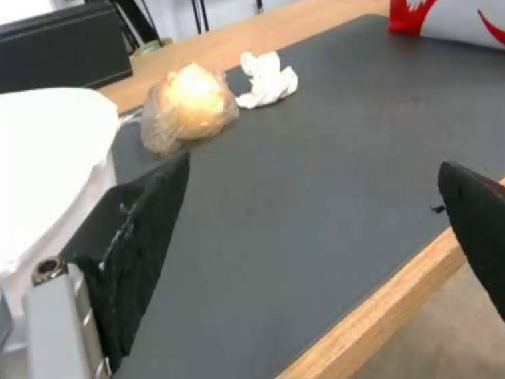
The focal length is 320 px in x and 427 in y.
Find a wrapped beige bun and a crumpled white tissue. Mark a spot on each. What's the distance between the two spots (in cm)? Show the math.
Wrapped beige bun: pixel (188, 106), depth: about 34.1 cm
Crumpled white tissue: pixel (268, 79), depth: about 40.1 cm
Difference in the image plane: about 8.8 cm
Depth difference = 40.1 - 34.1 = 6.0 cm
Total distance = sqrt(difference in the image plane^2 + depth difference^2) = sqrt(8.8^2 + 6.0^2) = 10.7 cm
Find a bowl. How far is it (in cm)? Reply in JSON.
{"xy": [27, 171], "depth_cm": 24.3}
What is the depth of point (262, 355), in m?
0.180
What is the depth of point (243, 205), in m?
0.273
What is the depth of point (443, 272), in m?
0.216
